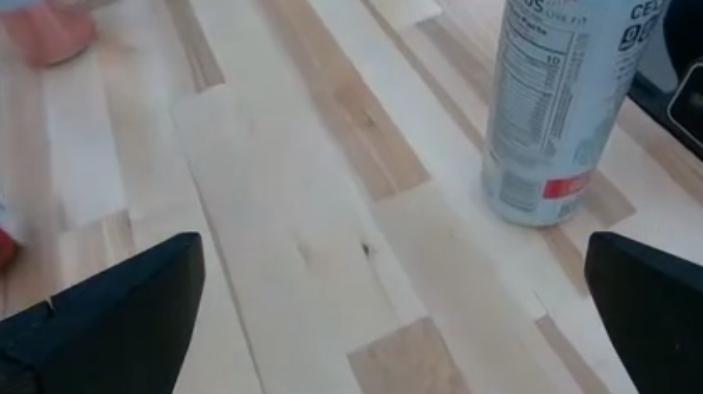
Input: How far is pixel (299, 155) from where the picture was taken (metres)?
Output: Looks like 0.343 m.
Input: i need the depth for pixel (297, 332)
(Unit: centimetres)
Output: Pixel (297, 332) sits about 27.8 cm away.
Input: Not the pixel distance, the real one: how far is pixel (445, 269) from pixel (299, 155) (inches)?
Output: Around 4.6 in, point to point.
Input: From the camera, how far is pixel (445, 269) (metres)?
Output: It's roughly 0.290 m from the lens.
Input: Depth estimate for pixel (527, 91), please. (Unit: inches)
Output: Looks like 8.8 in.
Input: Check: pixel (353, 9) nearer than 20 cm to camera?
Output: no
